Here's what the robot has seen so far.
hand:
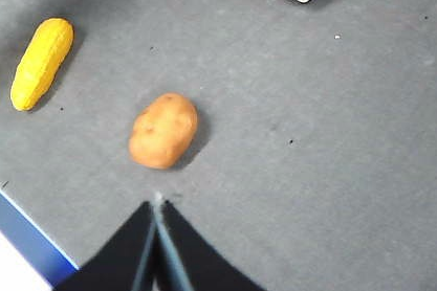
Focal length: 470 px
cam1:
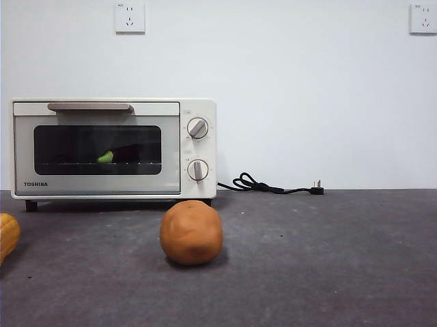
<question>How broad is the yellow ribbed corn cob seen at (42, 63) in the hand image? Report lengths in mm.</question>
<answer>45 mm or so.</answer>
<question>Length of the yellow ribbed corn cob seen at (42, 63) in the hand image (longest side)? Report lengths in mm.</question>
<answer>130 mm.</answer>
